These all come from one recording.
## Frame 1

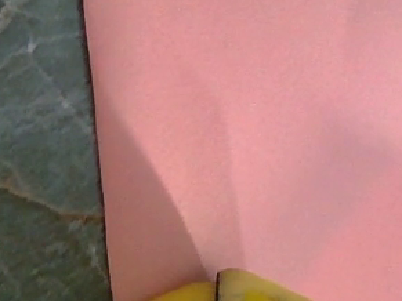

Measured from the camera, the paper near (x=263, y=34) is 9.3 cm away.
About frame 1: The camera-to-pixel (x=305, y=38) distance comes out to 10.0 cm.
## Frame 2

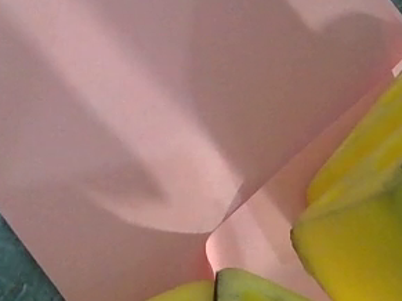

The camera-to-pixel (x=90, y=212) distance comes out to 9.6 cm.
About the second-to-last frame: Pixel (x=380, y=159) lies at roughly 12.1 cm from the camera.
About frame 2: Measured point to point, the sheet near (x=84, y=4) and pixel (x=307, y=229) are 5.9 cm apart.
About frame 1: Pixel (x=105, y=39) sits 7.5 cm from the camera.
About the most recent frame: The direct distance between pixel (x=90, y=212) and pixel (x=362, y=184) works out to 4.7 cm.
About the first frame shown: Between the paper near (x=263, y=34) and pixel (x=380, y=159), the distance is 4.6 cm.
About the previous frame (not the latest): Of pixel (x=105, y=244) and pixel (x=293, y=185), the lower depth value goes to pixel (x=105, y=244).
